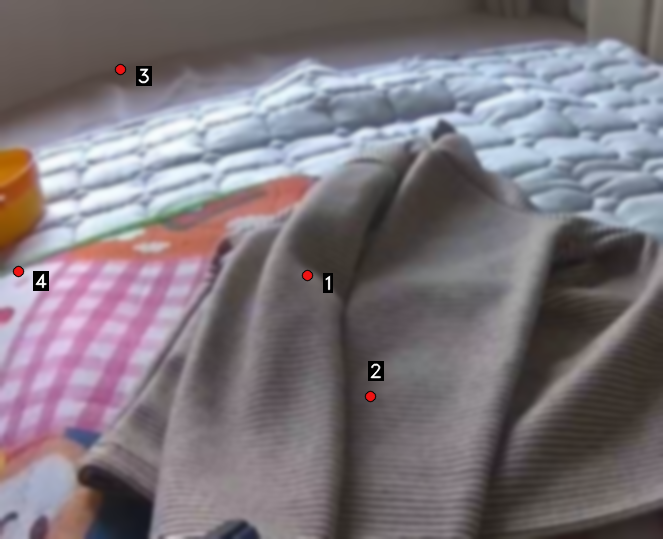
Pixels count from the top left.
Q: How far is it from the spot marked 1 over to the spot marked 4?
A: 286 mm
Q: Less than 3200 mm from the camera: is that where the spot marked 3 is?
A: yes
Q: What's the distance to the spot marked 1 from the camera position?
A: 395 mm
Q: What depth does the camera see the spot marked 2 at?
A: 347 mm
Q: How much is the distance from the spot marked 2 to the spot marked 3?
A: 1524 mm
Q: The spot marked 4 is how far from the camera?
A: 542 mm
